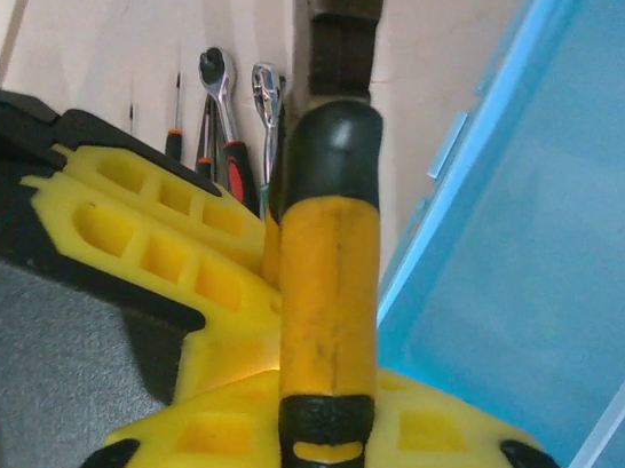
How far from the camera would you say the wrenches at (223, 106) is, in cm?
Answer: About 34.4 cm.
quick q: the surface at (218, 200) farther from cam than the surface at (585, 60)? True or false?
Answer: False.
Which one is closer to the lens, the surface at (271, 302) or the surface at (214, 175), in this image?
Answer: The surface at (271, 302).
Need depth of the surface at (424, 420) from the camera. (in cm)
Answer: About 7.2 cm.
